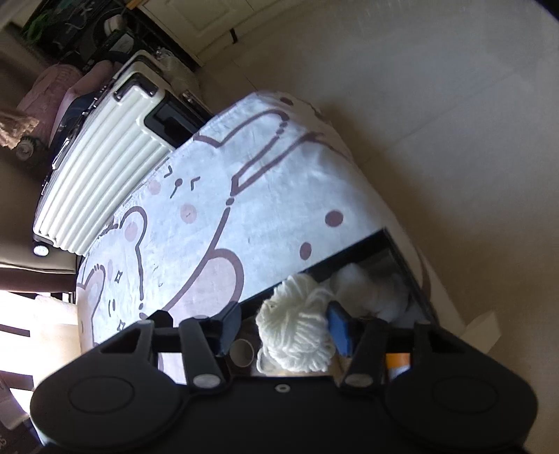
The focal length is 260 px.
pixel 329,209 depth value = 27 cm
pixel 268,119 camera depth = 36 cm
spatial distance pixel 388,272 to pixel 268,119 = 28 cm
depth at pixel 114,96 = 31 cm
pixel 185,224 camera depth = 37 cm
